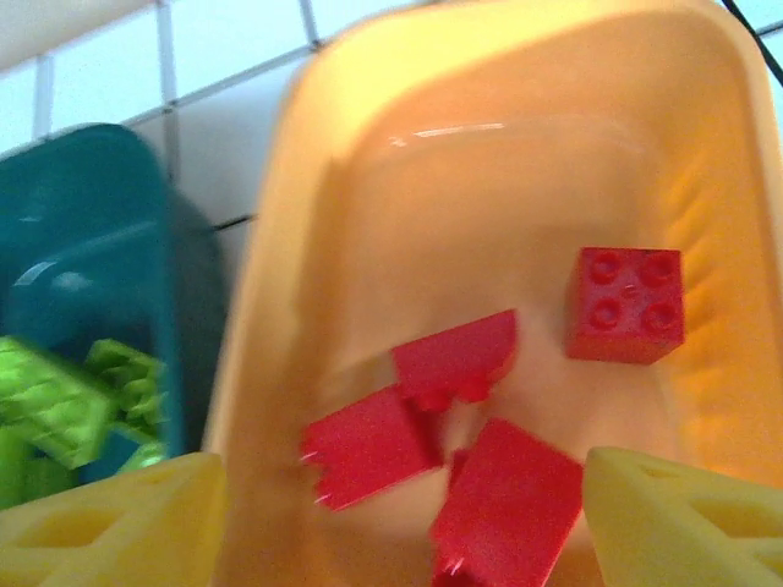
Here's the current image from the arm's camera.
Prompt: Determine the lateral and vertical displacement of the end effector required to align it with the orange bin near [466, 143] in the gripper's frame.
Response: 33 mm right and 36 mm up

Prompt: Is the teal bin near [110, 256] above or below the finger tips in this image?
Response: Above

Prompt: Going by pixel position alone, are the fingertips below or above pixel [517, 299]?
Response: Below

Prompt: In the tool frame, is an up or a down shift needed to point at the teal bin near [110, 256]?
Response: Down

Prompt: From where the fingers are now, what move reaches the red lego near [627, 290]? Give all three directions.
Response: 74 mm right, 5 mm up and 73 mm forward

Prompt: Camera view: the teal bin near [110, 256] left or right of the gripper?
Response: Left

